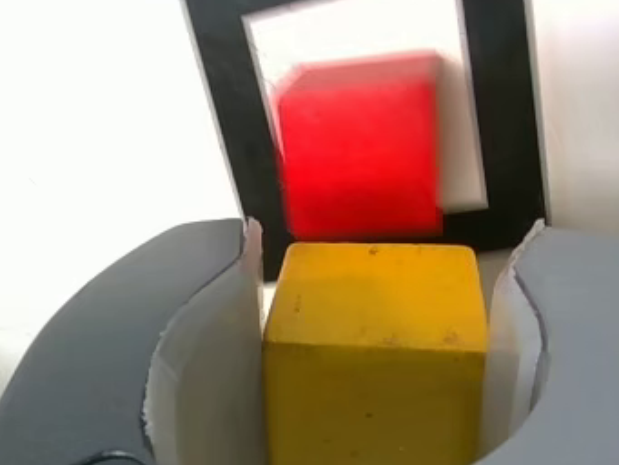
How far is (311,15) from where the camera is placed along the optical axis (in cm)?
21.6

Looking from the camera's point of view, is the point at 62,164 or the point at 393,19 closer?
the point at 393,19

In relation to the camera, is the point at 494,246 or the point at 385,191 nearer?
the point at 385,191

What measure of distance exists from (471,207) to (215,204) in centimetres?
8.5

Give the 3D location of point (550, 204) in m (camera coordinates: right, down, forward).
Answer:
(0.074, -0.008, 0.225)

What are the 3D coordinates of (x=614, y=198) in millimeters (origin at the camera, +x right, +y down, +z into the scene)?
(91, -10, 222)

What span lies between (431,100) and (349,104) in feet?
0.066

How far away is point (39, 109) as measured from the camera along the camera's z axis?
242mm

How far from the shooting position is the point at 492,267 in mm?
235

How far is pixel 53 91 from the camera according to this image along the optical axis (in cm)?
23.9

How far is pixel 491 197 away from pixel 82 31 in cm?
14.0

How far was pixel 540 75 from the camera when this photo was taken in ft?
0.695

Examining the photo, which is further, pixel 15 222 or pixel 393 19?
pixel 15 222

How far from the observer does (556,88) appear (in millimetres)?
213

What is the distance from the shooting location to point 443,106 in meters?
0.220

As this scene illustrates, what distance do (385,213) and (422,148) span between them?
2.0 centimetres

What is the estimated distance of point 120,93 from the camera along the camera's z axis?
0.235 m

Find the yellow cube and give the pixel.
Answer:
(374, 375)
